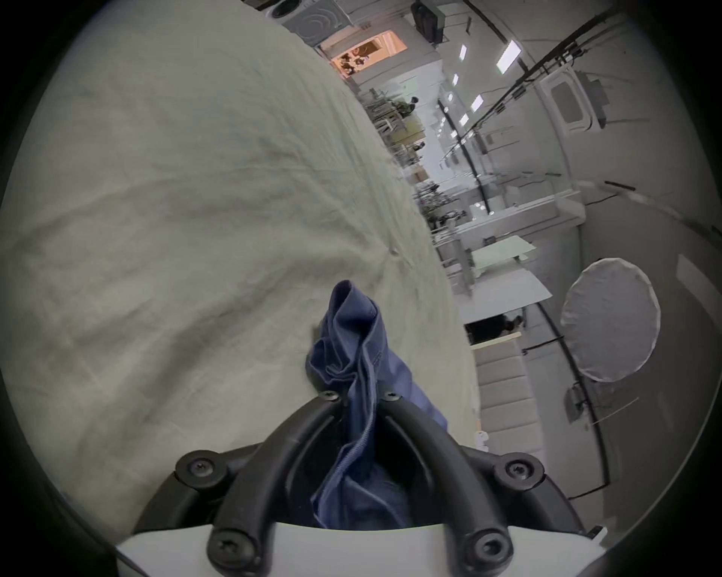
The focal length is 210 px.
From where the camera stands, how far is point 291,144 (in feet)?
0.533

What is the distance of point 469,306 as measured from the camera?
3.183 m

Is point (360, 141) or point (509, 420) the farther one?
point (509, 420)

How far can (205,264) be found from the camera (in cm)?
7.6

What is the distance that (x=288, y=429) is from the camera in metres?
0.062

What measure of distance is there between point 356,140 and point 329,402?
45.9 centimetres

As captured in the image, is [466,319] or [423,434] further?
[466,319]

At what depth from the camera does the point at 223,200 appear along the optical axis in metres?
0.090

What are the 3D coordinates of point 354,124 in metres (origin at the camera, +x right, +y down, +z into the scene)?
(-0.017, -0.398, 0.417)

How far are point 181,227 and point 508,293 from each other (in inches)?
146.28

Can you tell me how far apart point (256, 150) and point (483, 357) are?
1.554 meters

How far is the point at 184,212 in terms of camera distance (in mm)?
69

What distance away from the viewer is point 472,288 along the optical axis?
11.621 ft

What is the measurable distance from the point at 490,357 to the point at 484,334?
2.366 m

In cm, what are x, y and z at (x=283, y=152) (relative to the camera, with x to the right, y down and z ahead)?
(-6.5, -11.4, 14.8)

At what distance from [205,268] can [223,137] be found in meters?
0.090

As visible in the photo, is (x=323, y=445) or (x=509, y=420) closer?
(x=323, y=445)

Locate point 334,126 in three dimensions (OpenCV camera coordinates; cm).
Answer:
(-4.4, -26.8, 28.5)

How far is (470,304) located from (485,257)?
4.570 feet

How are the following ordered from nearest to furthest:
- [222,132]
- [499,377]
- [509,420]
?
1. [222,132]
2. [509,420]
3. [499,377]

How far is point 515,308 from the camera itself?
99.48 inches

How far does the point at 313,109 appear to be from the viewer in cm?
23.1

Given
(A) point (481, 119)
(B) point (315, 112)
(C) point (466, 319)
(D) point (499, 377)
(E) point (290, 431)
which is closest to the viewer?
(E) point (290, 431)
